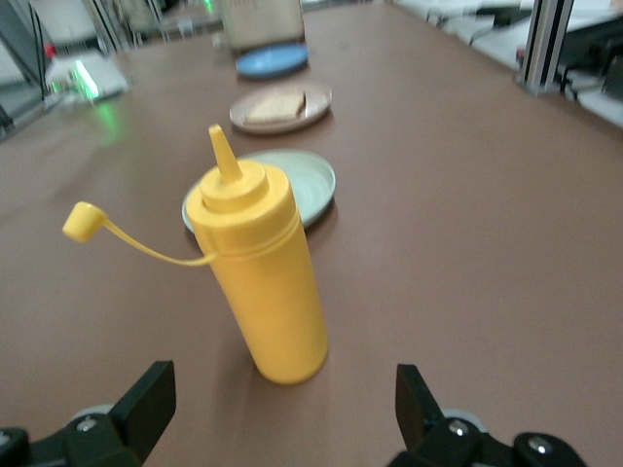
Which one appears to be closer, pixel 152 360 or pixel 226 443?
pixel 226 443

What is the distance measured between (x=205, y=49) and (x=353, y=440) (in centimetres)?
139.3

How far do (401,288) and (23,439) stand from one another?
29.6 cm

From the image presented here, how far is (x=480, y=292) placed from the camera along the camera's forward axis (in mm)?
334

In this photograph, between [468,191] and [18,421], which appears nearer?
[18,421]

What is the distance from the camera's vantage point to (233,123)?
2.430ft

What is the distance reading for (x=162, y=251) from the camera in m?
0.452

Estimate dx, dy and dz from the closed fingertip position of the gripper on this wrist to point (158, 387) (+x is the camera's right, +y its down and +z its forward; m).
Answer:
(-0.045, -0.005, -0.030)

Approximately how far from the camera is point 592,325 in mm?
292

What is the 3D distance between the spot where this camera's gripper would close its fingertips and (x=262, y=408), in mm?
141

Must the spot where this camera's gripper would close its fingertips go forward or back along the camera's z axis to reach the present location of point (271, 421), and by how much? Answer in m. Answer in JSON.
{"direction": "forward", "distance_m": 0.109}

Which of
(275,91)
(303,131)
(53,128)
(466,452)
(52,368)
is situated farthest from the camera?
(53,128)

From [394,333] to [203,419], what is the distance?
0.539 feet

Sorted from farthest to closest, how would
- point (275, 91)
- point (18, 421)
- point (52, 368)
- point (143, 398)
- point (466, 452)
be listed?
point (275, 91) > point (52, 368) > point (18, 421) > point (143, 398) > point (466, 452)

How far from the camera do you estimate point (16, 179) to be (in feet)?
2.274

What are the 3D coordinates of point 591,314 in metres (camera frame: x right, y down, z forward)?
(0.223, 0.064, 0.299)

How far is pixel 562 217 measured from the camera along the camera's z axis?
0.391m

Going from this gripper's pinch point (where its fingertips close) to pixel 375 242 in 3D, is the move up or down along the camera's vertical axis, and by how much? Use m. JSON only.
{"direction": "up", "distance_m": 0.052}

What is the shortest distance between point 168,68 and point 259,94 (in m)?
0.582

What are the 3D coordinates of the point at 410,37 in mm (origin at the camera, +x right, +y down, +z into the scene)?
(266, -547, 1034)

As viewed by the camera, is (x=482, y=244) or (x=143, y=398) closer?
(x=143, y=398)

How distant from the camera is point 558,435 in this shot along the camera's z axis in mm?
237

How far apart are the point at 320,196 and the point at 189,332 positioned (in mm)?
222

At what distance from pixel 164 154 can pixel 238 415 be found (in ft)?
1.739

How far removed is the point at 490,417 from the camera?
25.2cm

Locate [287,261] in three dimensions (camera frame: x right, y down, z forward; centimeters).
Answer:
(-1.5, 1.5, 22.2)

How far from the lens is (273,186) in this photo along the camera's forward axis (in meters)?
0.207
